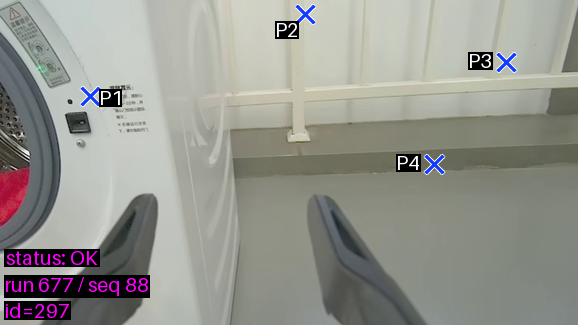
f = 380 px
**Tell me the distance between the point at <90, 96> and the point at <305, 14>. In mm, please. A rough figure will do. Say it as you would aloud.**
nine hundred sixty-six millimetres

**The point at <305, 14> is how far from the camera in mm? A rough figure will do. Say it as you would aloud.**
one thousand one hundred ninety-five millimetres

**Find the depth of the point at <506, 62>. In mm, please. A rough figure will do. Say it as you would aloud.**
one thousand three hundred twelve millimetres

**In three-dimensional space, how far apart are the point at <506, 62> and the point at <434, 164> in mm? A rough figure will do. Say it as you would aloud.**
three hundred ninety-one millimetres

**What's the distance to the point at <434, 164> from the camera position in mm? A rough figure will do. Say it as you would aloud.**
one thousand two hundred fifty-five millimetres

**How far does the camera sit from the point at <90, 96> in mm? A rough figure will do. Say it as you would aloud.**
three hundred thirty-seven millimetres

